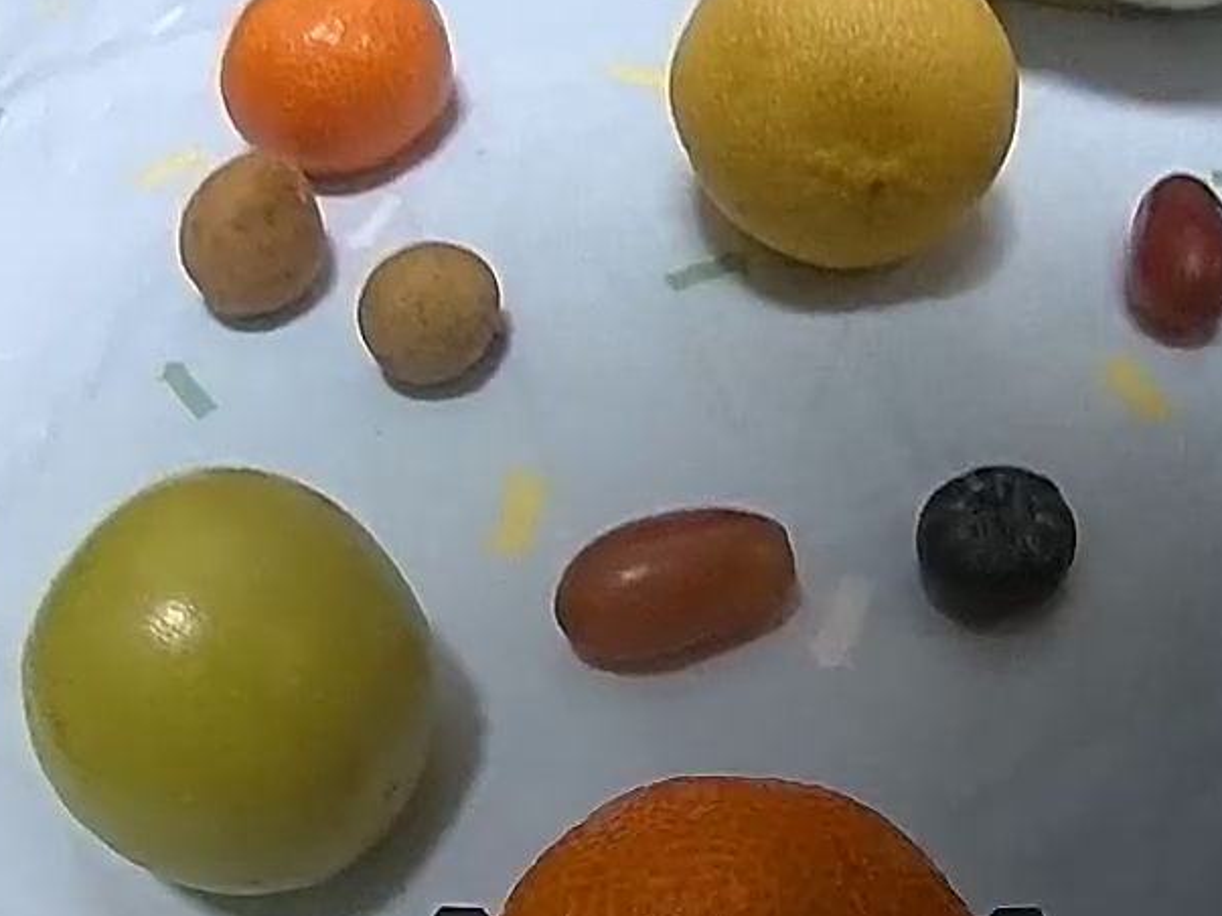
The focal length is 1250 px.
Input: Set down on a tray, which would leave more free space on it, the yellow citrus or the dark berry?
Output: The dark berry
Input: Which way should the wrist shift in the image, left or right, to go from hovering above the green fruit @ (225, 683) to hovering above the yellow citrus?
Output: Right
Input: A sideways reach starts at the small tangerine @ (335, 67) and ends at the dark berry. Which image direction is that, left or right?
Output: Right
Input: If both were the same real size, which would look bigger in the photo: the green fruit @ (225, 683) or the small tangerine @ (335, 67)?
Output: The green fruit
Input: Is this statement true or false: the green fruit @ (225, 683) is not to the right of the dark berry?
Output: True
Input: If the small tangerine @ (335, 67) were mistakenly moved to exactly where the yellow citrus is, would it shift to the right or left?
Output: Right
